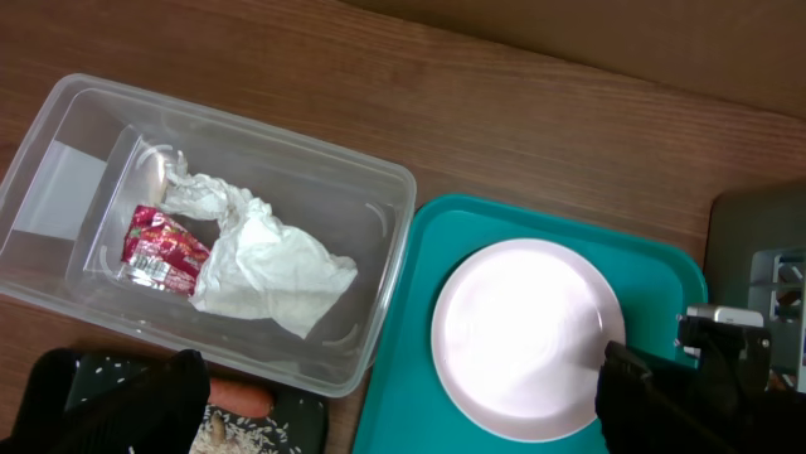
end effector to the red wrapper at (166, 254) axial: 0.261 m
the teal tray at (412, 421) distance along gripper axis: 0.200 m
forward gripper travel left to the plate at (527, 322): 0.252 m
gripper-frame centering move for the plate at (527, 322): 0.122 m to the right and 0.189 m down
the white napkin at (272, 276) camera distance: 0.376 m
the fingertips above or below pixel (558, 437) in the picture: above
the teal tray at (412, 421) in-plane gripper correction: 0.008 m to the right and 0.268 m down
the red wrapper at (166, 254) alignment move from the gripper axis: 0.223 m to the left and 0.118 m down
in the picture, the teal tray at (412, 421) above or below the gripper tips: below
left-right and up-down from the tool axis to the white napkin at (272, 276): 0.121 m to the left and 0.134 m down
